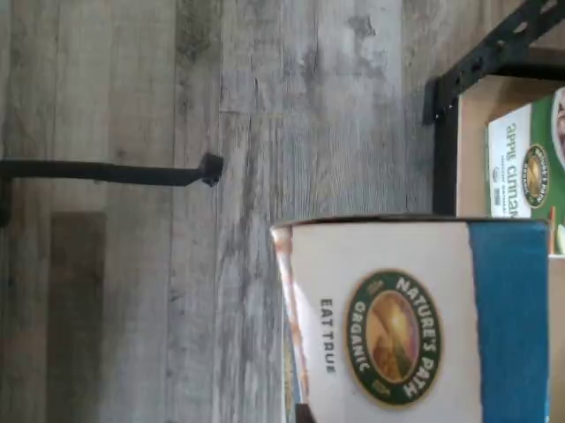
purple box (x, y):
not in this picture
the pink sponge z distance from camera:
not in the image
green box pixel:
(529, 164)
